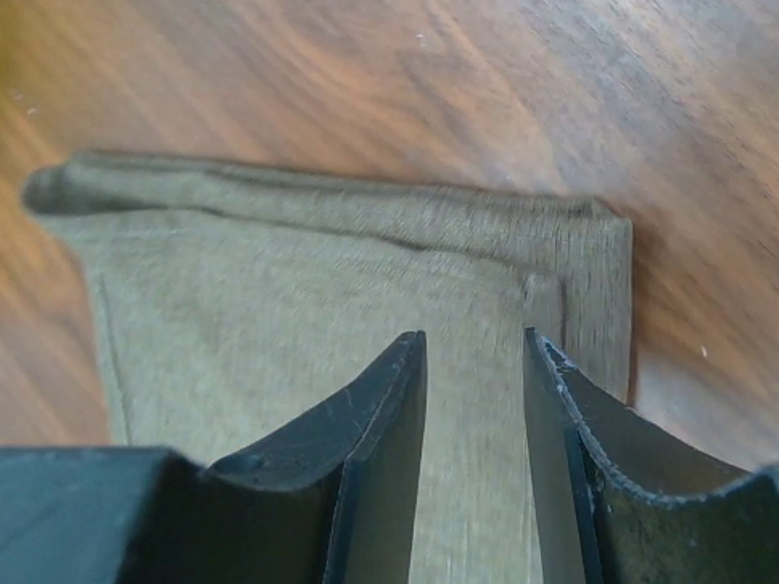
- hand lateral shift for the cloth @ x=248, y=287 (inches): left 3.3
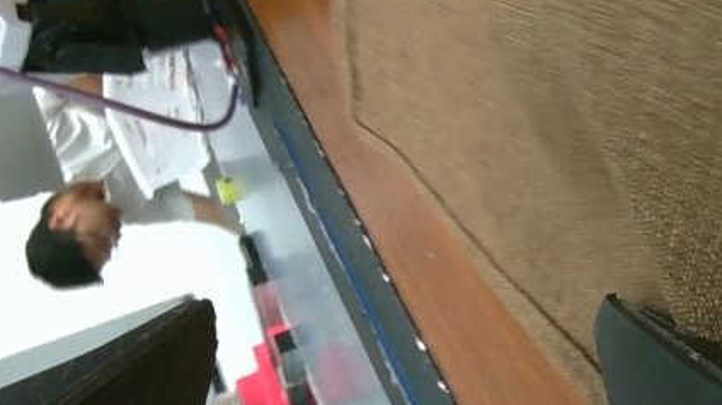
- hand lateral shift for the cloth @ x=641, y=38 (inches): right 1.7
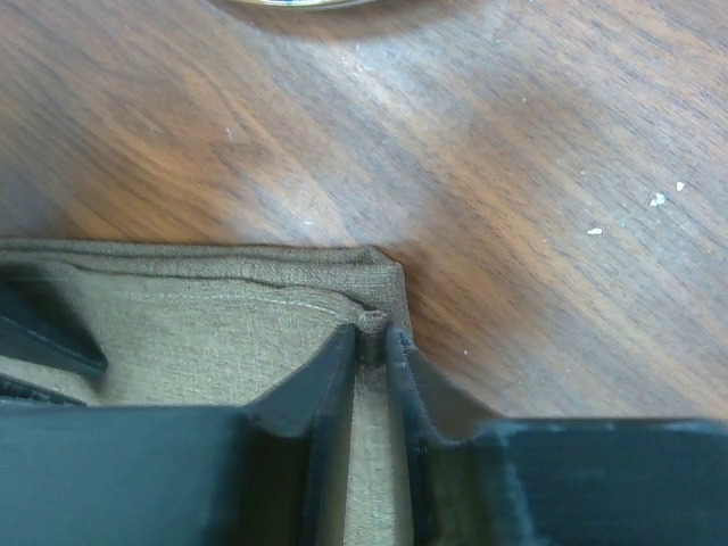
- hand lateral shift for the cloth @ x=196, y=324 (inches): left 2.9
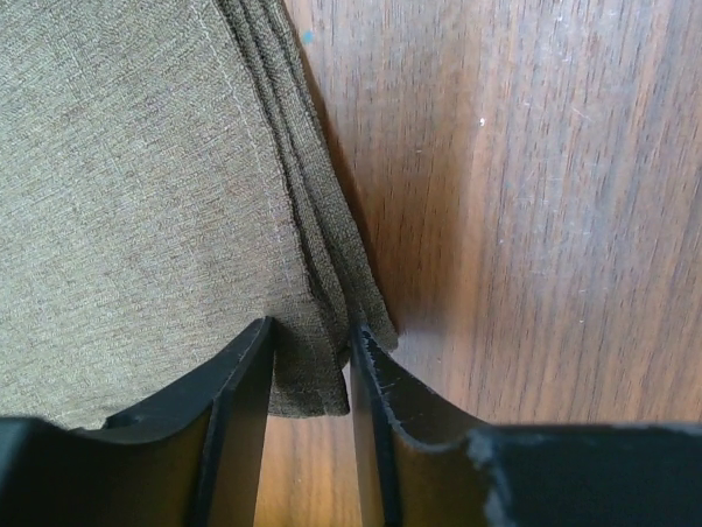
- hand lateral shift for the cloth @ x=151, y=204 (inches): left 2.1
